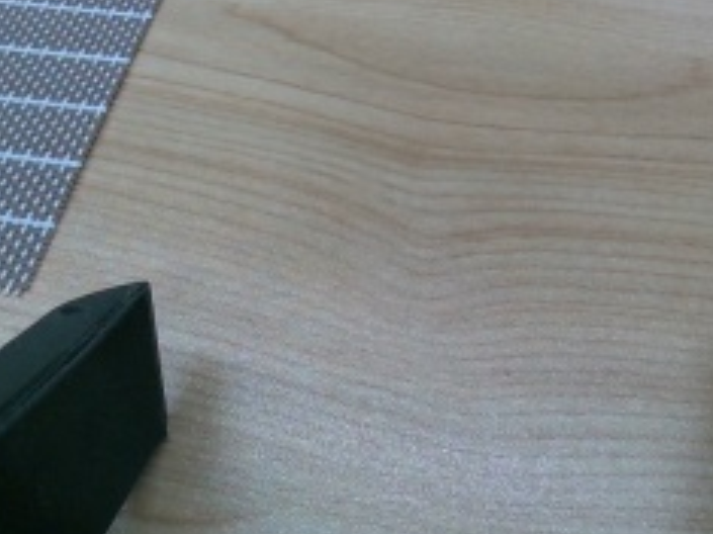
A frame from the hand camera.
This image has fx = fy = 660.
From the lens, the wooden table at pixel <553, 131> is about 120mm away.
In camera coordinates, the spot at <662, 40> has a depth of 128mm.
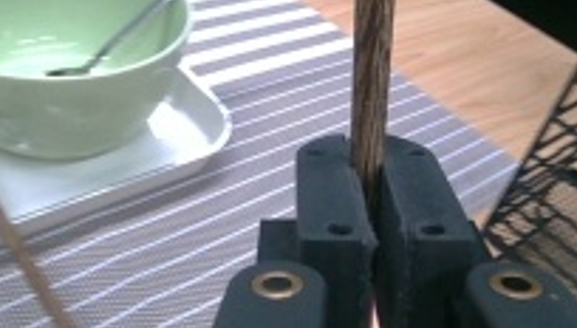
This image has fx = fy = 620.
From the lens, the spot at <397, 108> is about 381mm away.
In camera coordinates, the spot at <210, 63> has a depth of 377mm.
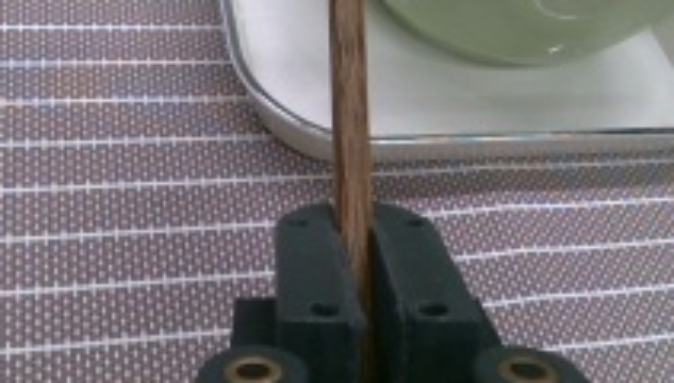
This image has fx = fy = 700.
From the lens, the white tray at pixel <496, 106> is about 200mm away.
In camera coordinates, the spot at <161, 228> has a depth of 156mm.
